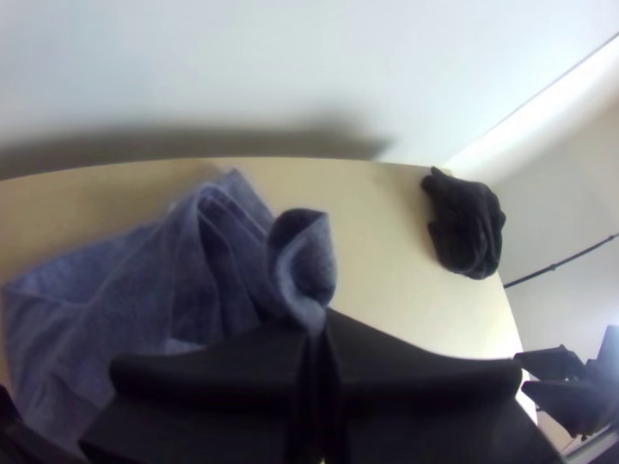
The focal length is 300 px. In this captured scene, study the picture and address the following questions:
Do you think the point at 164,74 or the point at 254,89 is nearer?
the point at 164,74

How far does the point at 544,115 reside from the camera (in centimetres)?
80.3

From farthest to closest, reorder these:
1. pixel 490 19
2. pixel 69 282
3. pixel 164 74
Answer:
pixel 490 19 → pixel 164 74 → pixel 69 282

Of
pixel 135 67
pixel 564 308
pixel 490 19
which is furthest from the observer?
pixel 564 308

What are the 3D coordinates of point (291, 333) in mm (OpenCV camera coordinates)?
(-5, 27, 75)

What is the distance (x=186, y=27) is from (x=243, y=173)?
0.20 metres

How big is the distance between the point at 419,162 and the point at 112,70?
34.85 inches

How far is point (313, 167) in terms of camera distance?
0.42 m

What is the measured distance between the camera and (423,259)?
460 millimetres

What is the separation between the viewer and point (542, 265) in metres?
1.35

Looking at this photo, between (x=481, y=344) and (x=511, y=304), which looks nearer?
(x=481, y=344)

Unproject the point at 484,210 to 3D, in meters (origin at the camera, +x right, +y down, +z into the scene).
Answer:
(0.317, -0.041, 0.471)

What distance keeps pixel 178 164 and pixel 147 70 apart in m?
0.14

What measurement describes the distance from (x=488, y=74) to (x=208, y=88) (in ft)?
1.97

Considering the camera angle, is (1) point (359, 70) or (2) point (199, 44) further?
(1) point (359, 70)

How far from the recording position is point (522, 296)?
4.900ft

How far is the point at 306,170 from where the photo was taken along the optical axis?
0.41 meters

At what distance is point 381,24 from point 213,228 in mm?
366

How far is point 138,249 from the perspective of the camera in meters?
0.23

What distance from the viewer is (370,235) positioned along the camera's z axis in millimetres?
417

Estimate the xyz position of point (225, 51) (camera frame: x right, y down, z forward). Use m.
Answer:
(-0.108, -0.231, 0.317)

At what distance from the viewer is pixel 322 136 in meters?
0.60

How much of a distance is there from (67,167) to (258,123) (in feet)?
1.12
